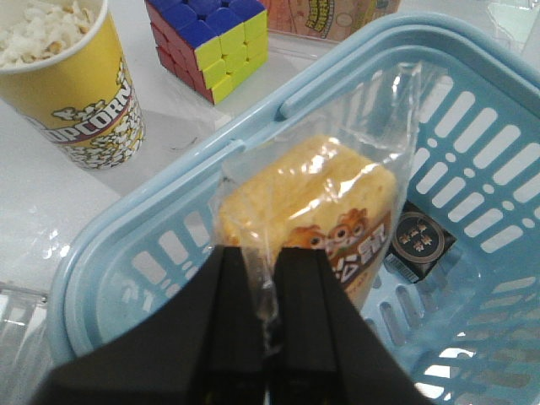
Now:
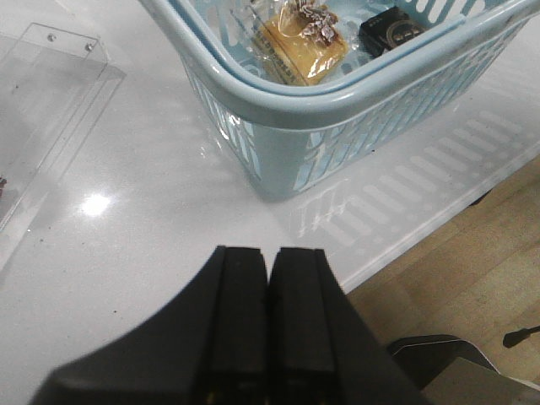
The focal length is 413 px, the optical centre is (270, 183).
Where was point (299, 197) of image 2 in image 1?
out of view
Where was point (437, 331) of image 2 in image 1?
hidden
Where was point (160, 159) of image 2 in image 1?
out of view
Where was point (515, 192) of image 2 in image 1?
hidden
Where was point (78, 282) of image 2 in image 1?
out of view
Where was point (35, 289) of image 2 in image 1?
out of view
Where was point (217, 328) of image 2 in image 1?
on the gripper
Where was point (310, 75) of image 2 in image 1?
hidden
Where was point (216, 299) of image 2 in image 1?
on the gripper
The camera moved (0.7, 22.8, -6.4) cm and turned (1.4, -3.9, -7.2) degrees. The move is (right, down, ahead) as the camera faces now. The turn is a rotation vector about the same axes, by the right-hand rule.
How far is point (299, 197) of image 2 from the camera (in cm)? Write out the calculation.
Same point in image 1: out of view, so can't triangulate
Depth by eye ≈ 38.6 cm
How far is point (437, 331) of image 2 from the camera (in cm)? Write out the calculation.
Same point in image 1: hidden, so can't triangulate
Depth by eye ≈ 110.4 cm
